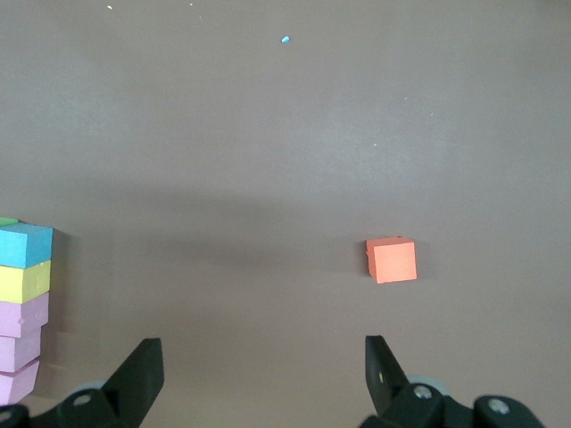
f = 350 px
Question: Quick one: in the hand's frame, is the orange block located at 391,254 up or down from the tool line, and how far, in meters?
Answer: It's 0.041m down.

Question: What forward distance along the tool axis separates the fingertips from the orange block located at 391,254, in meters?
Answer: About 0.353m, forward only.

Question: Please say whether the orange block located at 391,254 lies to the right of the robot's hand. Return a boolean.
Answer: True

